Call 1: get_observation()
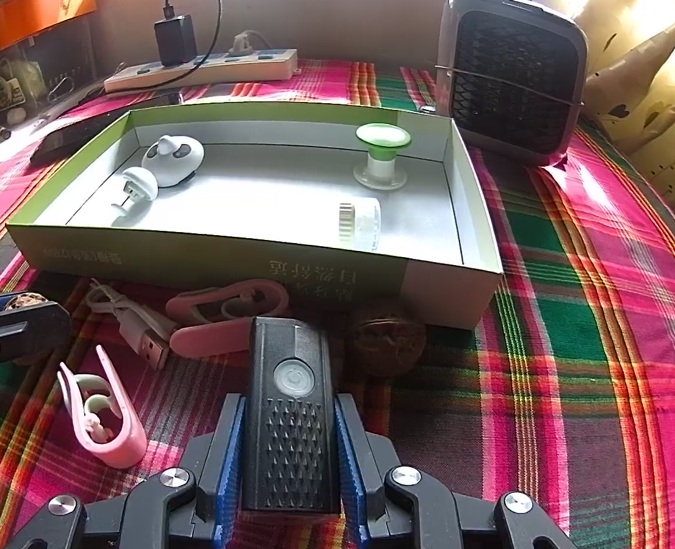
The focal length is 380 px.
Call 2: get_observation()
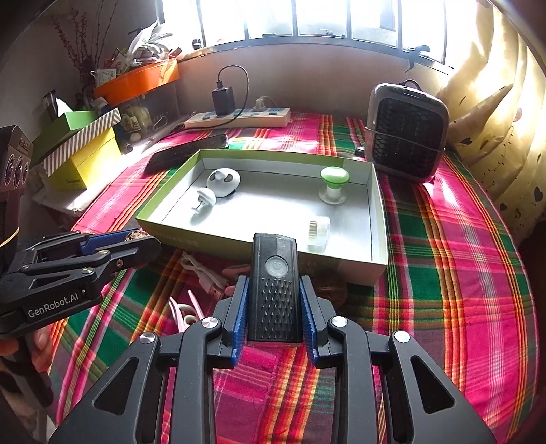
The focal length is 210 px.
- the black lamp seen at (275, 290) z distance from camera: 10.4 centimeters
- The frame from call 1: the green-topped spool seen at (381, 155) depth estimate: 21.1 centimeters
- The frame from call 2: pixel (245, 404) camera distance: 10.6 centimeters
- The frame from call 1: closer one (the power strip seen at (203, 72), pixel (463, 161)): pixel (463, 161)
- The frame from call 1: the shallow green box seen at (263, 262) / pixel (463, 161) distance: 13.1 centimeters
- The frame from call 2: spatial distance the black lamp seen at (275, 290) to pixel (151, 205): 18.2 centimeters
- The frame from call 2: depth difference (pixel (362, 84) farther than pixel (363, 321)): 26.5 centimeters
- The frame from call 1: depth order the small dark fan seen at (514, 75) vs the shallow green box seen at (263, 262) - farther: the small dark fan
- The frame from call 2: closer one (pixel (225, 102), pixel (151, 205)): pixel (151, 205)
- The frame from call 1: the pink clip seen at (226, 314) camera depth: 13.7 centimeters
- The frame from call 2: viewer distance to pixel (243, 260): 17.7 centimeters
